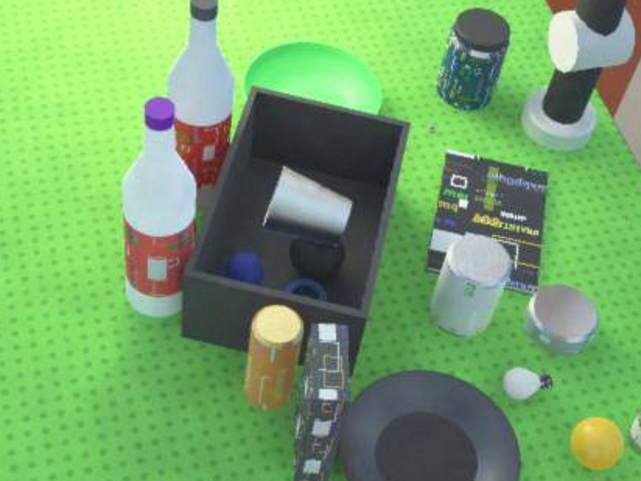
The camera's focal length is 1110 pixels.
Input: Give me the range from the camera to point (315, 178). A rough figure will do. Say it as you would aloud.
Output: Five feet
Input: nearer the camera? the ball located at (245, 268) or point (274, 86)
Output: The ball located at (245, 268)
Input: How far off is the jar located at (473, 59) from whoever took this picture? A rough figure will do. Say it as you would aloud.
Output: Five feet
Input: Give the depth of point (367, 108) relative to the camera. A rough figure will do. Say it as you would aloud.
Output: Five feet
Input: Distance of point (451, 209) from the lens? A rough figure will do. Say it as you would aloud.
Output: Five feet
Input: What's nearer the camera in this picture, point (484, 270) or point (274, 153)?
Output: Point (484, 270)
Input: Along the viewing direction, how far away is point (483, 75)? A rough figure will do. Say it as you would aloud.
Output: Five feet
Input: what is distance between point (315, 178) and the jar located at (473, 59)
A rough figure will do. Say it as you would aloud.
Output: One foot
